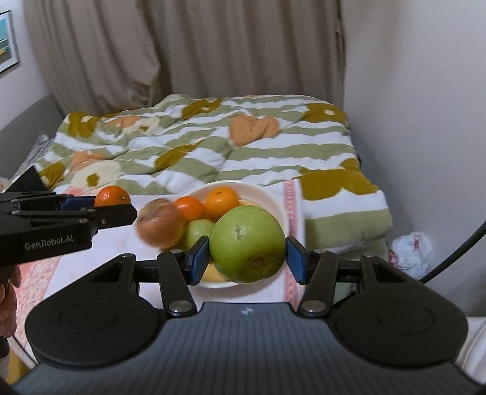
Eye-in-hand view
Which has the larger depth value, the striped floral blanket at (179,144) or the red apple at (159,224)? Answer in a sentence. Measured from the camera, the farther of the striped floral blanket at (179,144) and the red apple at (159,224) is the striped floral blanket.
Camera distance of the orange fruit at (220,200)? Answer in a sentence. The camera is separated from the orange fruit at (220,200) by 35.2 cm.
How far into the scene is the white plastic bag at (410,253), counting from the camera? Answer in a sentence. The distance from the camera to the white plastic bag at (410,253) is 52.7 cm.
